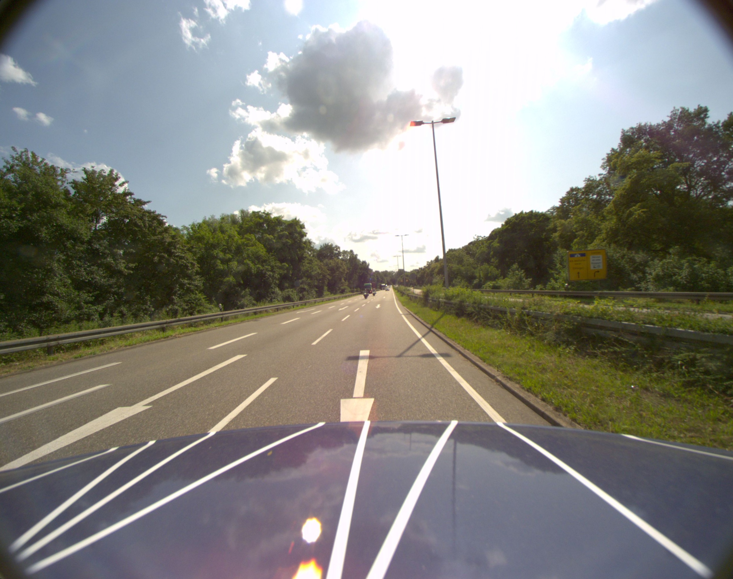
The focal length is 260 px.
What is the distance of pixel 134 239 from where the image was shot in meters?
17.1

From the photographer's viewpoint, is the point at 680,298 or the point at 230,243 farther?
the point at 230,243

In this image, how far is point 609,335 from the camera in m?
4.17

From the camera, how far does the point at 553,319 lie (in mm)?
5539

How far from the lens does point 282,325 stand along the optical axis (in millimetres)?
13960

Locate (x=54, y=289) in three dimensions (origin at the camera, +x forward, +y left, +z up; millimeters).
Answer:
(9869, 12019, 96)

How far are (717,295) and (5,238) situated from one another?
3007 cm

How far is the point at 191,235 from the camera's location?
76.4 feet

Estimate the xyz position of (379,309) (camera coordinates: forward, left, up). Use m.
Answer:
(21.27, -0.95, -1.38)

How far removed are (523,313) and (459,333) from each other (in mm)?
2137

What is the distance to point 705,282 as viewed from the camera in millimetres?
13469

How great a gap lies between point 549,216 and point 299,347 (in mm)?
62212

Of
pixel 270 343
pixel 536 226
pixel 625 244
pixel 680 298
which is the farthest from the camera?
pixel 536 226

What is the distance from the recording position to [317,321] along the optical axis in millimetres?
15006

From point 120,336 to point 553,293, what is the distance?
86.4ft

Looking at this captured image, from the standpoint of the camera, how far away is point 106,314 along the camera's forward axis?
40.1ft

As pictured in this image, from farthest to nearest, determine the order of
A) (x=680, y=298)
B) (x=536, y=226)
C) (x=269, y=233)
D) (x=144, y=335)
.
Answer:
(x=536, y=226) → (x=269, y=233) → (x=680, y=298) → (x=144, y=335)

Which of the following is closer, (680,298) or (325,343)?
(325,343)

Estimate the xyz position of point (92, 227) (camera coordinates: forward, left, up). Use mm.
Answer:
(11842, 12653, 2968)

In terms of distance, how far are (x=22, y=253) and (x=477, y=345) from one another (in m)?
17.1

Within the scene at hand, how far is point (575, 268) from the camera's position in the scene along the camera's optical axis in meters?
19.1

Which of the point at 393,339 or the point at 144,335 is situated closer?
the point at 393,339

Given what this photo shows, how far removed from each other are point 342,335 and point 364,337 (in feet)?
4.04
